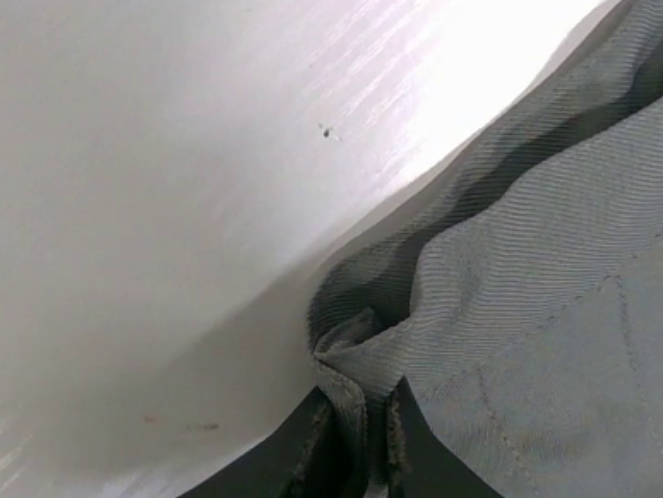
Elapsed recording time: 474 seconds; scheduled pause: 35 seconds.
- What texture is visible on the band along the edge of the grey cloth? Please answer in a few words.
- Fine, ribbed lines
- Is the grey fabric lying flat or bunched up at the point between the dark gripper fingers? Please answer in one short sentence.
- The fabric is bunched up between the gripper fingers.
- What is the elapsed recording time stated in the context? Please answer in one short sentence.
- The elapsed recording time is 474 seconds.
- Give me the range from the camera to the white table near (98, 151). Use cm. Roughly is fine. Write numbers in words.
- Twelve centimetres
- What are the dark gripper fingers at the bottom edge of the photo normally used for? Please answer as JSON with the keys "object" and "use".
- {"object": "gripper fingers", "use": "grasping and holding objects"}
